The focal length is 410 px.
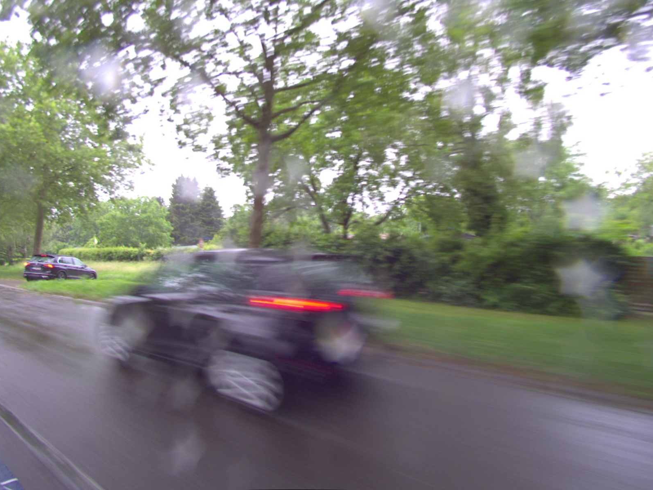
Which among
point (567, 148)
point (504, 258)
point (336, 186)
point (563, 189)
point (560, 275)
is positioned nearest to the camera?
point (560, 275)

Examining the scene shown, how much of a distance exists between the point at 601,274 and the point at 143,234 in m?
54.5

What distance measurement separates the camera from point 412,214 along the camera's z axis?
28353 mm

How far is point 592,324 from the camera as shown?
720 centimetres

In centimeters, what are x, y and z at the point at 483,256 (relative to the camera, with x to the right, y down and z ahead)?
(639, 47, 1717)

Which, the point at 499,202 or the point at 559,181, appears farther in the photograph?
the point at 559,181

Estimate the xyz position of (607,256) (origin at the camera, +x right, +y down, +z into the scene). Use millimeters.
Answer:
(9833, 390, 15074)

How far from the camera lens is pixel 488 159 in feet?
55.8

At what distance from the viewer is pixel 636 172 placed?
44.1 meters

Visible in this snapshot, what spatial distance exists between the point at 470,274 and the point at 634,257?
5.39 meters

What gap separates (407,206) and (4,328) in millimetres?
25077

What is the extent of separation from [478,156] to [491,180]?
61.7 inches

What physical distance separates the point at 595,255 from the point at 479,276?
4106mm

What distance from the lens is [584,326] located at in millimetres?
6372

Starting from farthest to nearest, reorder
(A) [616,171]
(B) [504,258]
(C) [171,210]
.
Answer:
(C) [171,210], (A) [616,171], (B) [504,258]

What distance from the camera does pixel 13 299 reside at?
13496 mm

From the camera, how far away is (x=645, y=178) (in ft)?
143

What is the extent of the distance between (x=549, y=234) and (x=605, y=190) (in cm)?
1477

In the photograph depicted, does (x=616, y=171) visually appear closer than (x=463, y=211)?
No

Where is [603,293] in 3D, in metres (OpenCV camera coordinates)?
(9.55, 1.62, 14.84)

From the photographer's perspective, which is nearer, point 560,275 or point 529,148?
point 560,275

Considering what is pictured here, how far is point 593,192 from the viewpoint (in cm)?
2708

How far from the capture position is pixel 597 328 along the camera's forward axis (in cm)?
632
